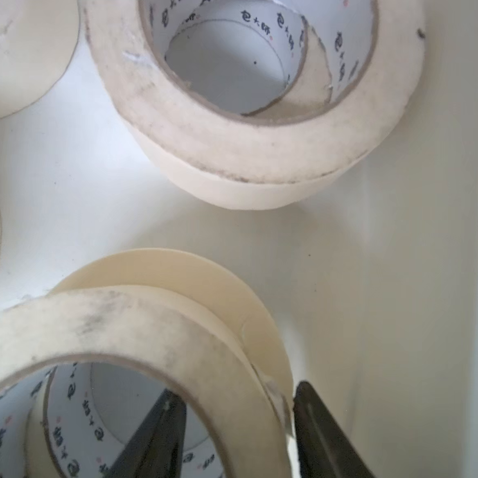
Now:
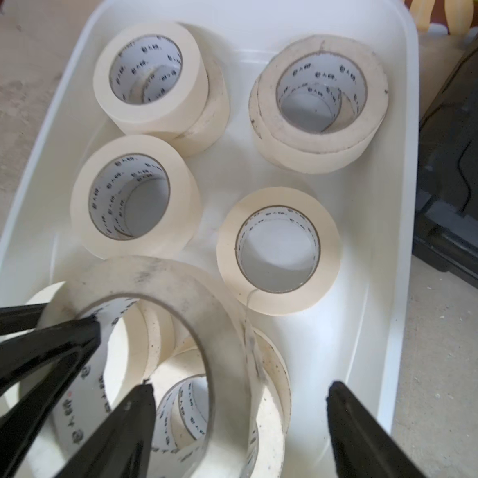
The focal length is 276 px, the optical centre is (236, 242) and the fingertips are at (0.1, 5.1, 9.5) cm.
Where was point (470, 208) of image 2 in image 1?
out of view
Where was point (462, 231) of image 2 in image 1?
out of view
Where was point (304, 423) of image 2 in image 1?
out of view
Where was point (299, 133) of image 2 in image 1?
[199, 113]
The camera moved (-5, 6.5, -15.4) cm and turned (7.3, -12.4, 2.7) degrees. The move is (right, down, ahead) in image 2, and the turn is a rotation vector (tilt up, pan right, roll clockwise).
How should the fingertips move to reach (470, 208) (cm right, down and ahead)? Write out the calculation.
Match in image 1: out of view, so can't triangulate
Estimated depth ~ 21.0 cm
Right of the camera ~ 17.8 cm
Down from the camera ~ -2.4 cm
From the fingertips = (right, down, depth) - fingertips = (17.8, -2.4, 21.0) - (0.1, 5.1, 9.5) = (17.7, -7.5, 11.5) cm
Is that point where the fingertips would close? no
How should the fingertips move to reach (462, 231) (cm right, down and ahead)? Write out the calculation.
Match in image 1: out of view, so can't triangulate
Estimated depth ~ 21.1 cm
Right of the camera = (x - centre x) * depth / focal length = (462 - 236) * 21.1 / 276 = 17.3 cm
Down from the camera = (y - centre y) * depth / focal length = (231 - 242) * 21.1 / 276 = -0.8 cm
From the fingertips = (right, down, depth) - fingertips = (17.3, -0.8, 21.1) - (0.1, 5.1, 9.5) = (17.2, -5.9, 11.6) cm
Is that point where the fingertips would close? no
